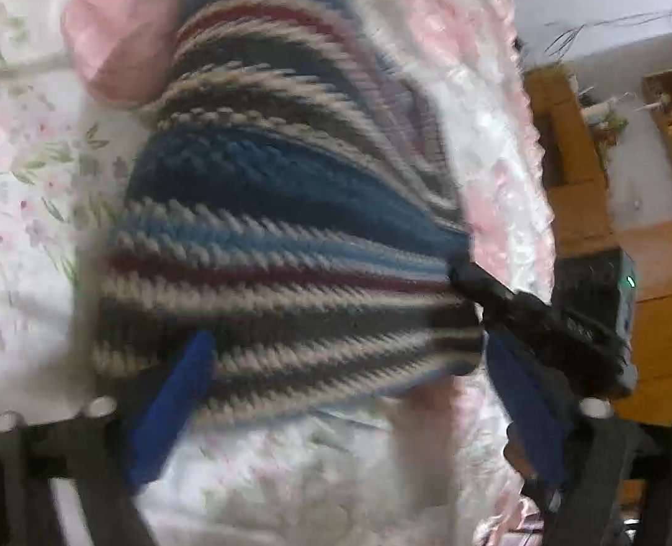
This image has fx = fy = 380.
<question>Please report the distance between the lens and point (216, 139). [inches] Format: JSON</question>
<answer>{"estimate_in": 4}</answer>
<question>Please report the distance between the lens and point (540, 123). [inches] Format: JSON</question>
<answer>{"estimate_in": 77}</answer>
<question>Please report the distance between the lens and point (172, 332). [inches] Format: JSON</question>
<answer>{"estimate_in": 4}</answer>
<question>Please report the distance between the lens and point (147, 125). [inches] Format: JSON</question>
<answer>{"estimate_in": 5}</answer>
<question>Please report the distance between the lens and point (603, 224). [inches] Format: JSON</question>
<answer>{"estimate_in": 63}</answer>
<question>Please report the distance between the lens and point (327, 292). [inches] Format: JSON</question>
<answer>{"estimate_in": 5}</answer>
